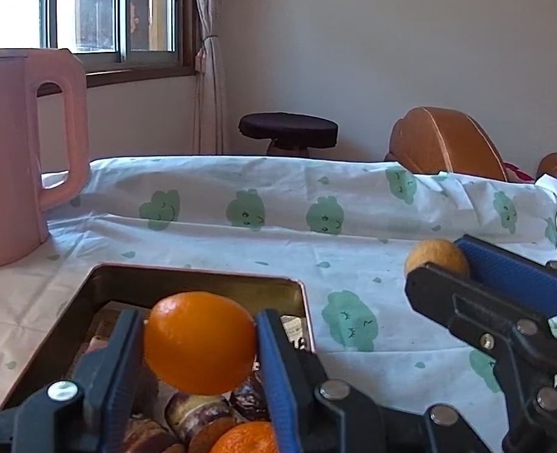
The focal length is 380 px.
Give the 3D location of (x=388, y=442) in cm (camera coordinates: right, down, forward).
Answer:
(2.7, 4.6, 7.0)

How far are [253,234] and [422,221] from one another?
0.21 meters

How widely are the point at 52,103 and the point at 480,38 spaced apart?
8.480 feet

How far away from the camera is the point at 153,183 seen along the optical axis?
0.41m

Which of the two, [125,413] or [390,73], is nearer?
[125,413]

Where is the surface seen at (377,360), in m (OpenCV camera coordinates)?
(0.075, 0.094, 0.251)

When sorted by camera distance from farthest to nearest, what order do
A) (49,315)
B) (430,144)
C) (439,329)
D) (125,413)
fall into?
(430,144) → (439,329) → (49,315) → (125,413)

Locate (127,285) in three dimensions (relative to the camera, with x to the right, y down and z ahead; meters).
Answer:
(-0.109, 0.044, 0.253)

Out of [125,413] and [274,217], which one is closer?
[125,413]

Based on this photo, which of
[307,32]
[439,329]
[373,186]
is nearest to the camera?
[439,329]

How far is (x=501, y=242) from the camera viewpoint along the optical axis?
456 mm

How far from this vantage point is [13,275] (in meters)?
0.28

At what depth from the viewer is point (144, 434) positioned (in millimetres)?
142

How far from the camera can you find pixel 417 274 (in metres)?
0.12

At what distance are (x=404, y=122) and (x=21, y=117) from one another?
1.88m

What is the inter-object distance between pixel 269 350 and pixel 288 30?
2592 mm

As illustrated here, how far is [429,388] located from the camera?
0.23 meters

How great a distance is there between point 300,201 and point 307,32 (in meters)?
2.26

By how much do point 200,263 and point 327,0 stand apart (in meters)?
2.45

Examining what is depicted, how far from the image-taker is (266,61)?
2.40 metres

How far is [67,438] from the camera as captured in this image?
0.06 meters

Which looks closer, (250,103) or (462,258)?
(462,258)

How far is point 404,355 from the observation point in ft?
0.85
